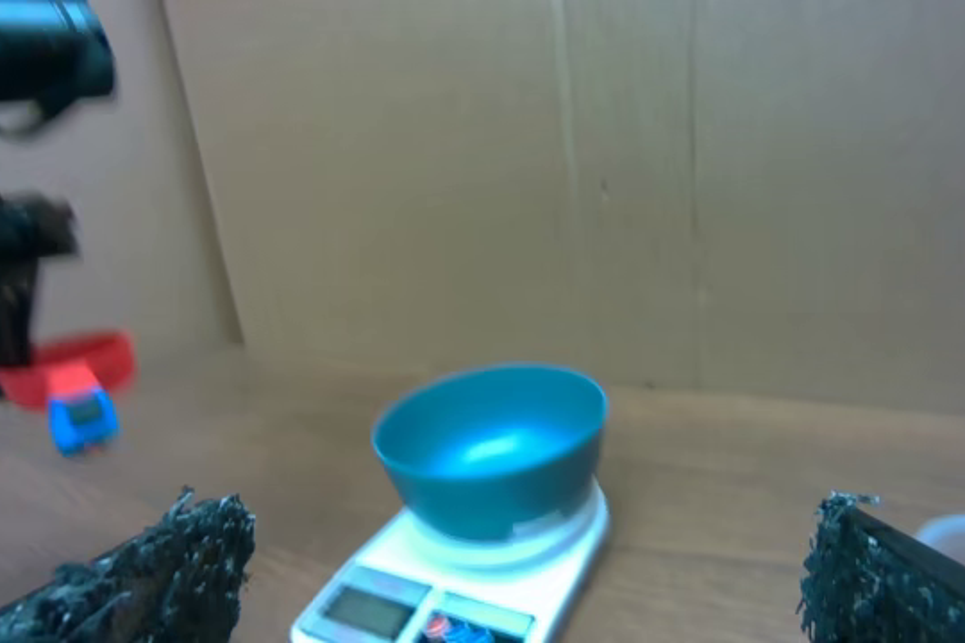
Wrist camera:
Homework: in the wrist camera image, how far above or below the gripper axis is the white scale at pixel (427, 588)? Down 23.9 centimetres.
How long is a straight line from the fingertips to the blue bowl at pixel (488, 440)? ~40.0 centimetres.
If the end effector travels 10 centimetres straight along where it's pointed, does it stop short of the white scale at pixel (427, 588)? (yes/no) Yes.
How much do the fingers need to go left or right to get in line with the white scale at pixel (427, 588)? Left 7.1 centimetres.
